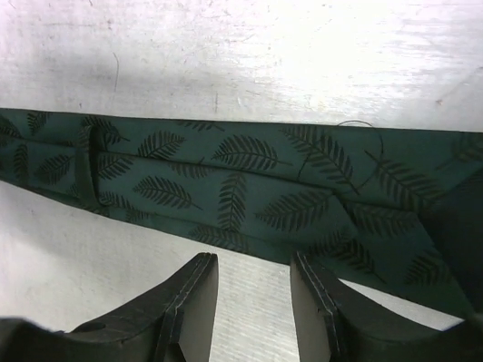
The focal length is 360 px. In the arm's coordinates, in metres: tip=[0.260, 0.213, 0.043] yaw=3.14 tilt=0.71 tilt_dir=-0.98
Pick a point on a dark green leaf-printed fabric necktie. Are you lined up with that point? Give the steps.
Dark green leaf-printed fabric necktie: at (426, 217)
Going straight down, the gripper lands at: (276, 232)
Error right in the image: about 0.066 m
Error up in the image: about 0.017 m
Image right, in the arm's axes = (cos(yaw), sin(yaw)) = (cos(3.14), sin(3.14)) = (-1.000, 0.002)
Image up, in the arm's axes = (-sin(yaw), cos(yaw)) = (-0.002, -1.000)
Move = error right * image right + error up * image up = 0.066 * (-1.000, 0.002) + 0.017 * (-0.002, -1.000) = (-0.066, -0.017) m
New position = tip + move = (0.260, 0.213) + (-0.066, -0.017) = (0.194, 0.196) m
Distance to move = sqrt((-0.066)^2 + (-0.017)^2) = 0.068 m
Lined up (within 0.02 m)? 0.068 >= 0.02, so no
